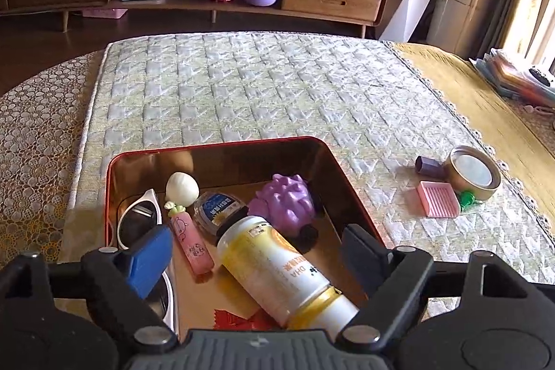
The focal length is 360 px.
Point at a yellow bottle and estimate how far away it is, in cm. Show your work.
Position in the image: (281, 269)
Endpoints: (259, 306), (305, 258)
Apparent span = sqrt((305 - 259)^2 + (306 - 258)^2) = 66 px
Physical span ≈ 4.4 cm
Distance = focal length * physical span / apparent span = 360 * 4.4 / 66 = 24.0 cm
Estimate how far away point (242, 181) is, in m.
0.33
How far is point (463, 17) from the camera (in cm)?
160.5
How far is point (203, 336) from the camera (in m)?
0.06
